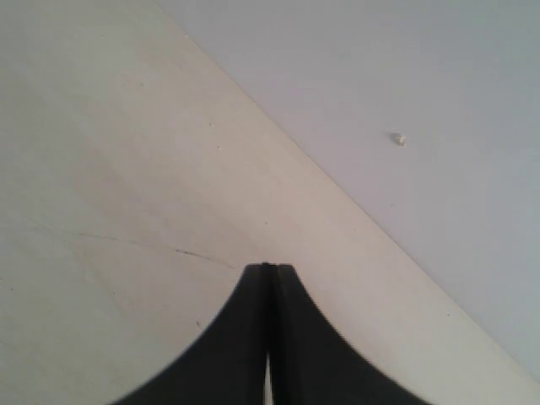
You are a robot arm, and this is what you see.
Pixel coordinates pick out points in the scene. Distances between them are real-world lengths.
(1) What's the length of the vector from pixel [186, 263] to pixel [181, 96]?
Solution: 23.1 cm
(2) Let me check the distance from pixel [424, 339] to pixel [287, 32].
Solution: 45.9 cm
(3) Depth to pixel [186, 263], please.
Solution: 34.9 cm
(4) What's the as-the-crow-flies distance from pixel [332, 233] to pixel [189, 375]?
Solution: 51.1 cm
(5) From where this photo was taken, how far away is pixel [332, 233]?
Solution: 56.5 cm
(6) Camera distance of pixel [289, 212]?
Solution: 51.9 cm
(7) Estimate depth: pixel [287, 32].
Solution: 57.4 cm
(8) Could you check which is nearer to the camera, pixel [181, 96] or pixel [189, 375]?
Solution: Pixel [189, 375]
